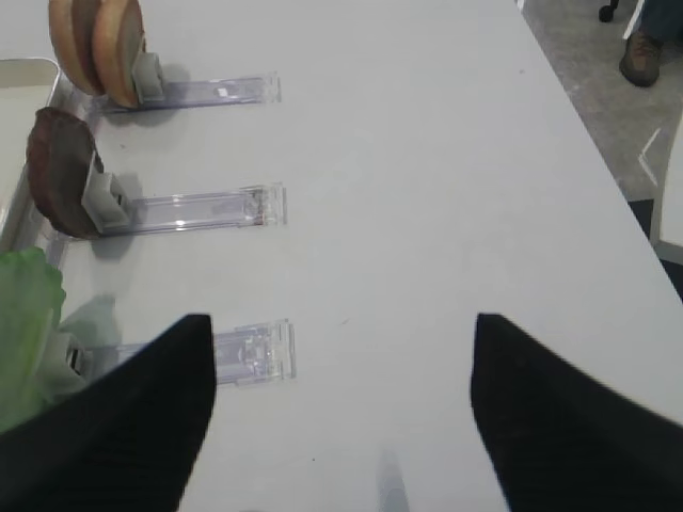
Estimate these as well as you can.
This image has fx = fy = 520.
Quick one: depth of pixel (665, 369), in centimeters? About 31.9 centimeters.
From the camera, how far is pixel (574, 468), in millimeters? About 76 millimeters.
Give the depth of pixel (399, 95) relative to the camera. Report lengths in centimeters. Estimated at 47.4 centimeters.
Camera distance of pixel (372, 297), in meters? 0.338 meters or so.
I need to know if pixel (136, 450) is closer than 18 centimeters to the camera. Yes.
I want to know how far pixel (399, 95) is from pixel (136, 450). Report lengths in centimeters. Just about 43.5 centimeters.
